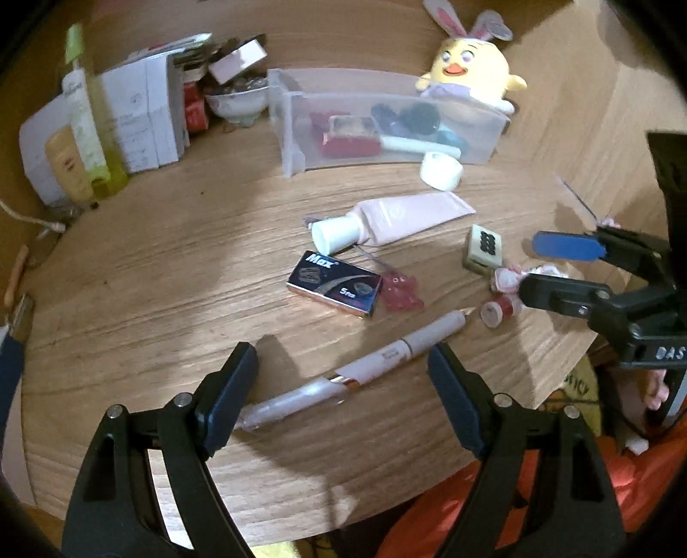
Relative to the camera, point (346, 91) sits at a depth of 296 mm.
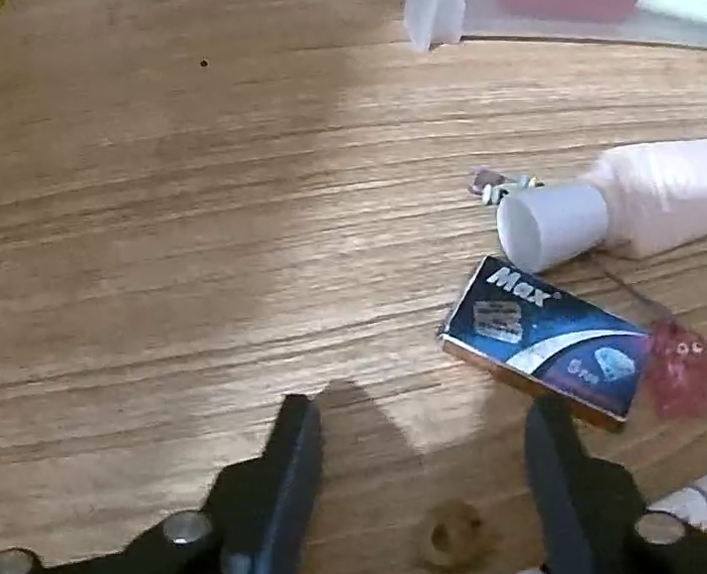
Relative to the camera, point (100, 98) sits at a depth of 193 mm.
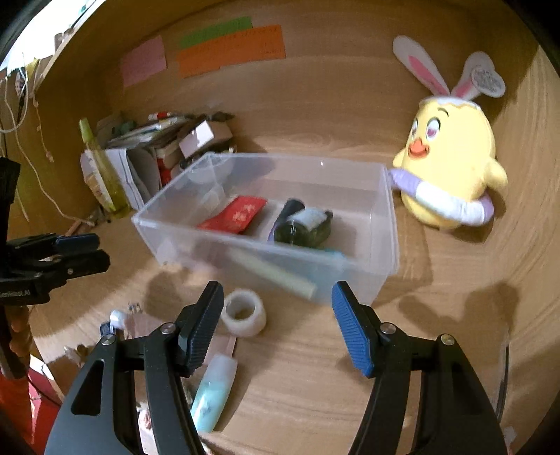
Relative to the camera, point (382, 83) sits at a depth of 244 mm.
